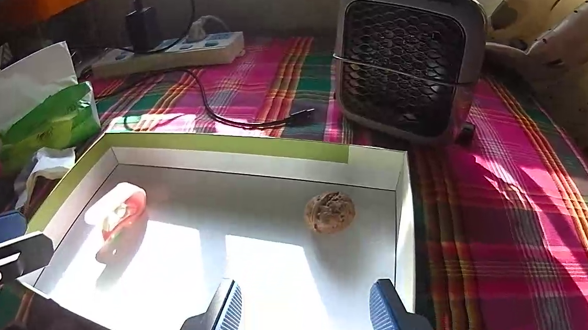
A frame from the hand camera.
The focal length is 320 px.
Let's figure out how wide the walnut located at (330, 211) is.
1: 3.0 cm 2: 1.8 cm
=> 1: 3.0 cm
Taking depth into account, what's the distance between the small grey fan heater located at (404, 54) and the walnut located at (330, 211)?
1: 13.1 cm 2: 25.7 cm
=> 1: 13.1 cm
